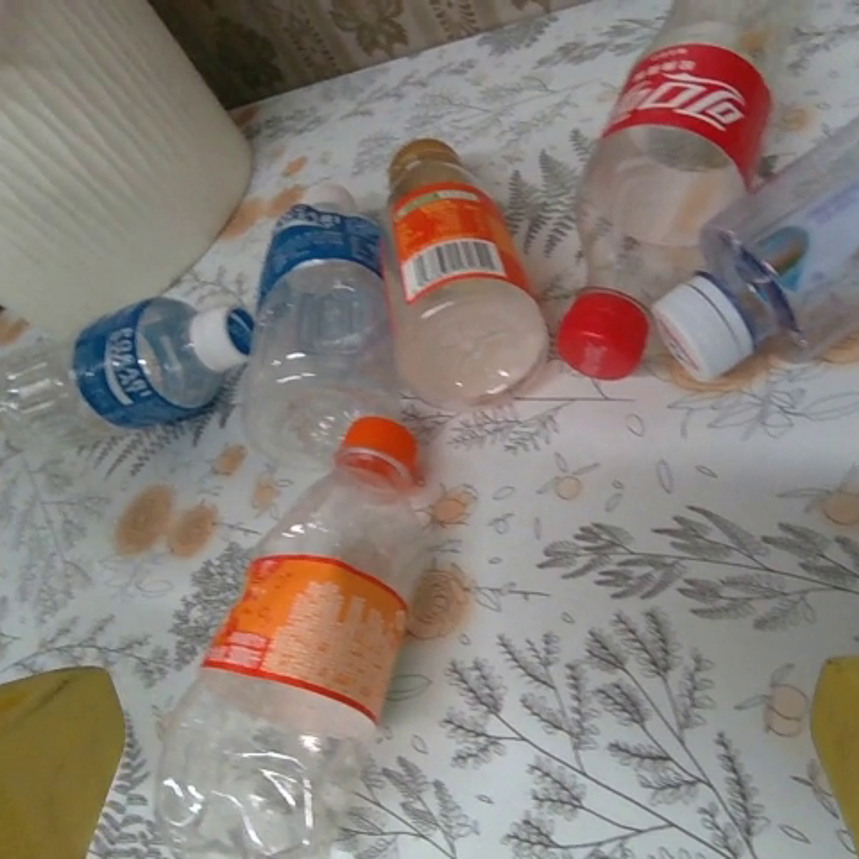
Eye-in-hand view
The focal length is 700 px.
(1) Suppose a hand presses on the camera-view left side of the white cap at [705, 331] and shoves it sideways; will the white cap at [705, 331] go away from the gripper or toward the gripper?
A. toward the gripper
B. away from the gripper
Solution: B
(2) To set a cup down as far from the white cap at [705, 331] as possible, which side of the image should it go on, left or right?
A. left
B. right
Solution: A
